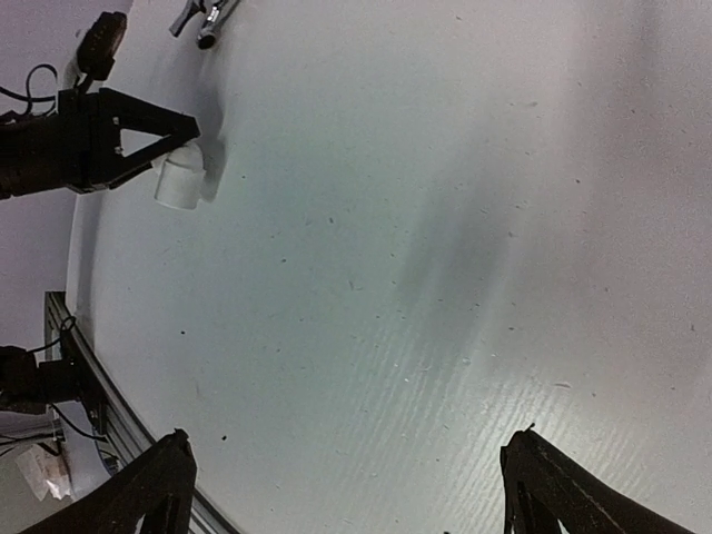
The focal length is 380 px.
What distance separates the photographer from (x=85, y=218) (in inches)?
19.07

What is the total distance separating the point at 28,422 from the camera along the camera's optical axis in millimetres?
550

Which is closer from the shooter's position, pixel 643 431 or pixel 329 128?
pixel 643 431

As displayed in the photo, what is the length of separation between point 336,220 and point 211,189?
0.417 feet

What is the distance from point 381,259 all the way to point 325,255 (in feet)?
0.121

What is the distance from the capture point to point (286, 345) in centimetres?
23.9

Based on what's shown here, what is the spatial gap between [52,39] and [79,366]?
1.652 feet

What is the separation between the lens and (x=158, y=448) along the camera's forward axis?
84mm

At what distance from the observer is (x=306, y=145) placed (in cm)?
23.1

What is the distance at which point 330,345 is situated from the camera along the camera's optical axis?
21.9 centimetres

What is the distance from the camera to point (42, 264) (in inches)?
20.56

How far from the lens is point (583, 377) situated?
142 millimetres

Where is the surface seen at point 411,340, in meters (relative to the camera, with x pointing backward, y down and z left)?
(-0.191, 0.037, -0.032)

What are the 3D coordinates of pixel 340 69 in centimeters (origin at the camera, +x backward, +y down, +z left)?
(-21.6, -12.3, 0.4)

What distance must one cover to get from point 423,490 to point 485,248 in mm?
134

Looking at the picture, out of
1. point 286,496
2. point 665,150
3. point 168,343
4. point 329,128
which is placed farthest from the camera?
point 168,343

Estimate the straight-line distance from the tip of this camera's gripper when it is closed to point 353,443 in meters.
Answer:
0.128

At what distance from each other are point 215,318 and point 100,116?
173 mm

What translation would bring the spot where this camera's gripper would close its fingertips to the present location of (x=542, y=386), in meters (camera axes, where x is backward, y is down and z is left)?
(-0.059, 0.002, -0.086)

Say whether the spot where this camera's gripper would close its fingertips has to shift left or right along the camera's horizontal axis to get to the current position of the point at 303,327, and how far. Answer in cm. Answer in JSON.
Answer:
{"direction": "left", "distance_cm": 3.0}

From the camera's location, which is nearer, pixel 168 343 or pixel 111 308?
pixel 168 343

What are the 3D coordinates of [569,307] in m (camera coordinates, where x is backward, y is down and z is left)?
(-0.147, 0.017, -0.096)

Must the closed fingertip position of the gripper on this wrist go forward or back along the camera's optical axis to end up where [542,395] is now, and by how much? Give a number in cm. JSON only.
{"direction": "forward", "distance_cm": 5.9}

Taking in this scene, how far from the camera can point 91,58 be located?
214 millimetres

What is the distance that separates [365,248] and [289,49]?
0.158 m

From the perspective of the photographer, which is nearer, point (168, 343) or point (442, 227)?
point (442, 227)

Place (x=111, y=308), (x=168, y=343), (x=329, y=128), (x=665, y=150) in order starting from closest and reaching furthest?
(x=665, y=150) < (x=329, y=128) < (x=168, y=343) < (x=111, y=308)
